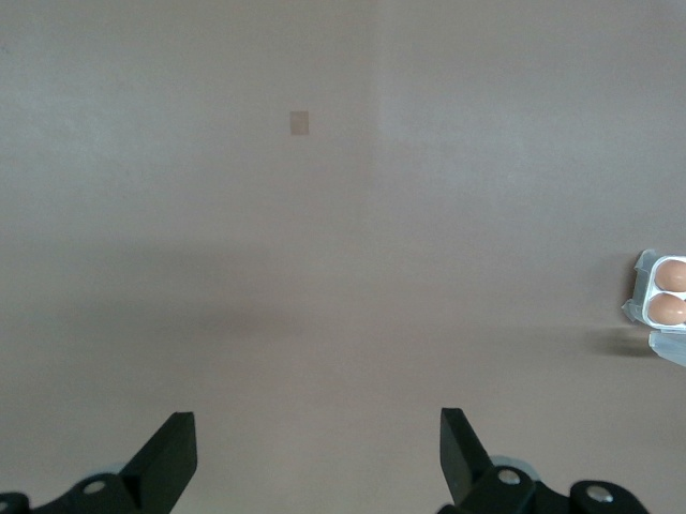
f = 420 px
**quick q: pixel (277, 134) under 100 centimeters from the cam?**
yes

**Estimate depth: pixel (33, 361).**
around 58.5 centimeters

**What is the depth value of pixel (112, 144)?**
around 53.9 centimeters

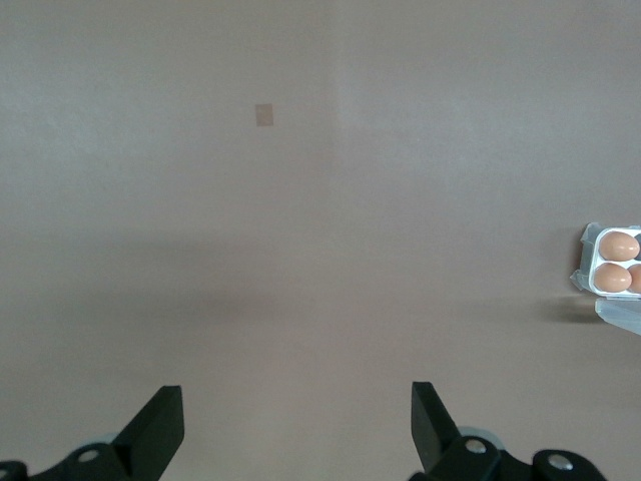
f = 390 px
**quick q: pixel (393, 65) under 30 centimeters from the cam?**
no

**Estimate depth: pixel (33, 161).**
around 54.7 centimeters

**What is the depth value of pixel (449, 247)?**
around 57.7 centimeters

